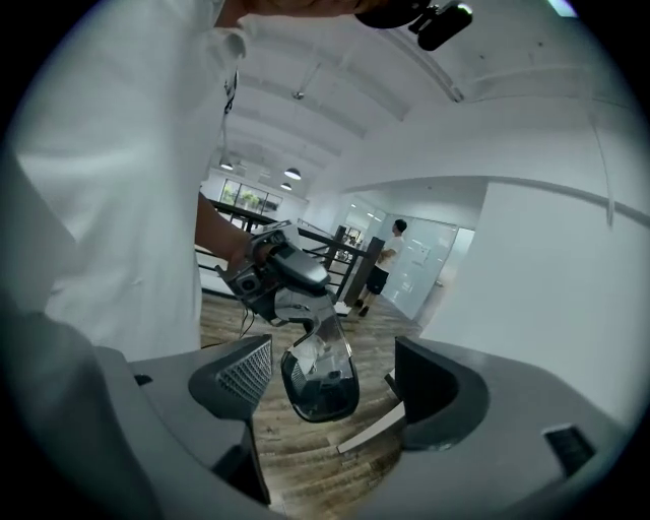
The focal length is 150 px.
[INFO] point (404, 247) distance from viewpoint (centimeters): 334
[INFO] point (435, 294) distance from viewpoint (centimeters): 257
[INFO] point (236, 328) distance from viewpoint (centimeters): 130
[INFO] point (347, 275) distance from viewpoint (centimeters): 205
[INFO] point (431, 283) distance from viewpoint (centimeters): 262
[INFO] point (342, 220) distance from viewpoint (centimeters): 372
